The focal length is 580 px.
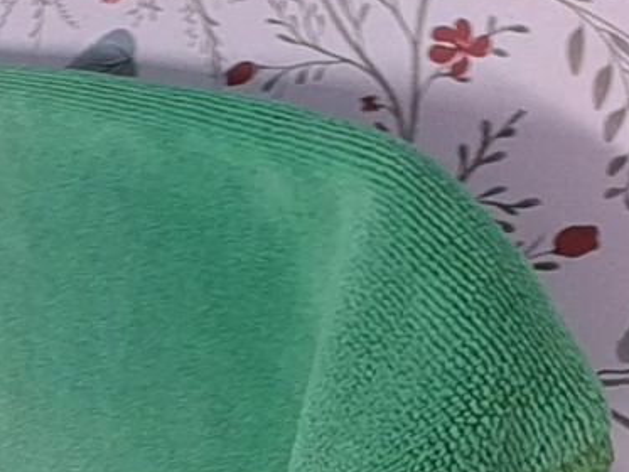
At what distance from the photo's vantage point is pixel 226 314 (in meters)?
0.128

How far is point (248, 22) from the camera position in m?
0.133

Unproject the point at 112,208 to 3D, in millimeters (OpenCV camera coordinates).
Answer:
(-51, -8, 139)

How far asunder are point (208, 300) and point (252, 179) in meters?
0.030

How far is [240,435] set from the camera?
5.01 inches

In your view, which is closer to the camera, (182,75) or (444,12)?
(444,12)

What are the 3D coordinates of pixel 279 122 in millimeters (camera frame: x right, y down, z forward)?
(-7, -24, 120)

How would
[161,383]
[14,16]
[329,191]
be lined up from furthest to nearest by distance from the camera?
[14,16] > [161,383] > [329,191]

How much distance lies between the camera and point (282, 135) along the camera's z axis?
11.9 cm

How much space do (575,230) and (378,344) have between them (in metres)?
0.049

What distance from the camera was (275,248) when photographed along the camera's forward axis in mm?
123

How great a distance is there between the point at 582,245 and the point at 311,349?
2.40 inches

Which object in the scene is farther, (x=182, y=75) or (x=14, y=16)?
(x=14, y=16)

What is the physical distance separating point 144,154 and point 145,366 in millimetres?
52

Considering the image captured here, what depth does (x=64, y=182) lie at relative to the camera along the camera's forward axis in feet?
0.472

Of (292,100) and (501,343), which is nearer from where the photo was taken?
(501,343)

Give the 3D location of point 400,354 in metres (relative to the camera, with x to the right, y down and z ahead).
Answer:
(0.014, 0.020, 0.094)

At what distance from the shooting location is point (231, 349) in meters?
0.128

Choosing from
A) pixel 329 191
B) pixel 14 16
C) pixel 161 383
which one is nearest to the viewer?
pixel 329 191

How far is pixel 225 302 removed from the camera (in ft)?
0.420

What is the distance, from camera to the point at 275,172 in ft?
0.398

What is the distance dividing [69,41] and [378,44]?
9.1cm

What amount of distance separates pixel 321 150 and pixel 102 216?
6.2 cm
